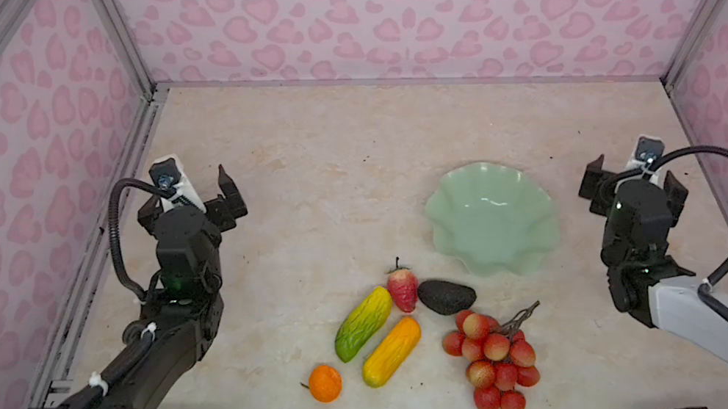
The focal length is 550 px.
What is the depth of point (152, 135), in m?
1.161
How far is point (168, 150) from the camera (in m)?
1.134
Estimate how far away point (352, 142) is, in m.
1.130
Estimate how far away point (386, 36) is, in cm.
118.1
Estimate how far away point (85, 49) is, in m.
1.048
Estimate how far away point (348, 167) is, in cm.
108.9
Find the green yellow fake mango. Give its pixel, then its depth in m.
(367, 317), 0.854 m
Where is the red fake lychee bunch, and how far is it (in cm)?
(501, 360), 79.2 cm
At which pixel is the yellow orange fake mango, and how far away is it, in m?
(398, 345), 0.832 m
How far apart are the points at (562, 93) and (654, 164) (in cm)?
50.9
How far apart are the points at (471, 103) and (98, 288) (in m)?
0.800
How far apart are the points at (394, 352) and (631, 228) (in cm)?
38.6
